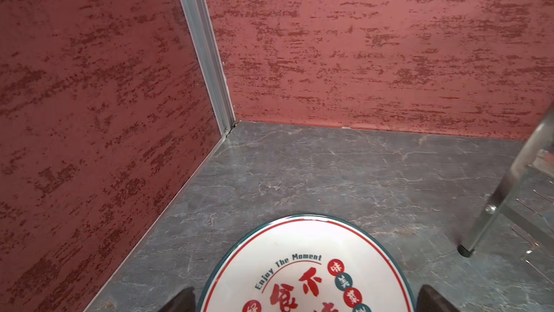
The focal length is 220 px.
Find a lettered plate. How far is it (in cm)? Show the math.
Pixel: (307, 303)
Edges: (202, 293), (411, 293)
Size in pixels = 411 − 202 = 209 px
Physical size ≈ 19.9 cm
Depth = focal length × physical size / size in pixels = 220 × 19.9 / 209 = 20.9 cm
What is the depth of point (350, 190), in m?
0.376
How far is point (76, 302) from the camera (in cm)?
29.0
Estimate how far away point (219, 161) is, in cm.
44.6
